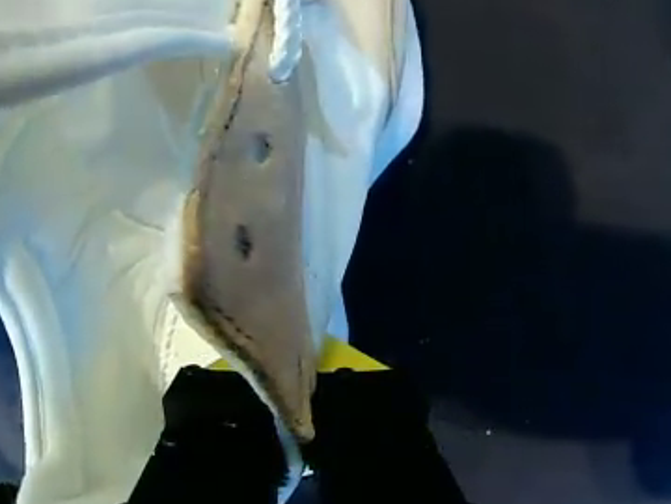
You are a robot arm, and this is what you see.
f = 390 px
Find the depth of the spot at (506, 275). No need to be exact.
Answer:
0.16 m
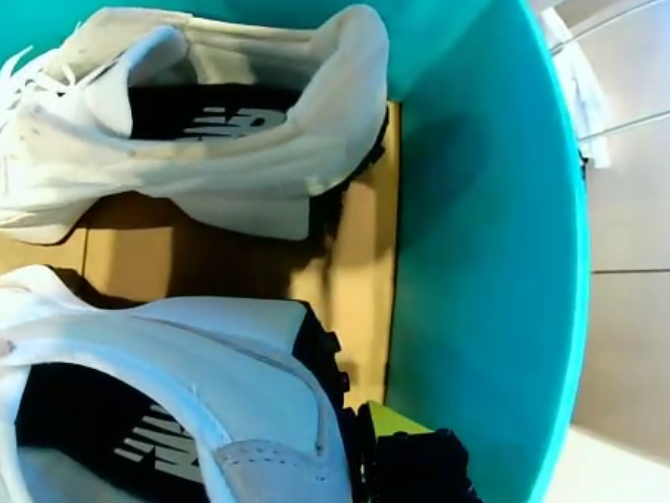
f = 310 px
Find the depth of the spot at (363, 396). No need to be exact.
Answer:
0.19 m
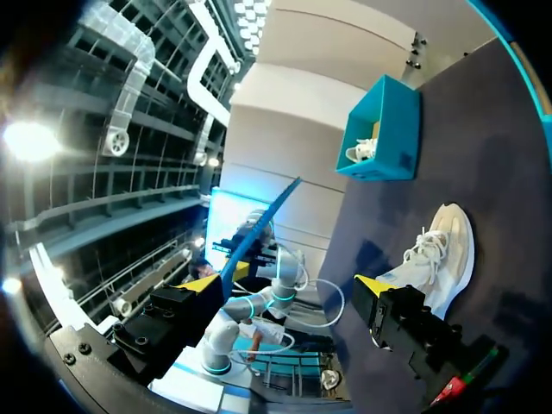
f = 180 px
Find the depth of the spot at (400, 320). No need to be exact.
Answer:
0.05 m
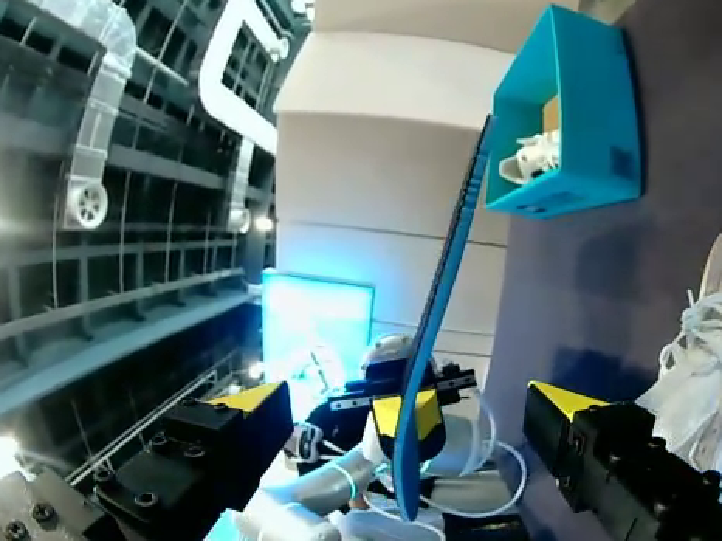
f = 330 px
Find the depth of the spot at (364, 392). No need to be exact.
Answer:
0.28 m
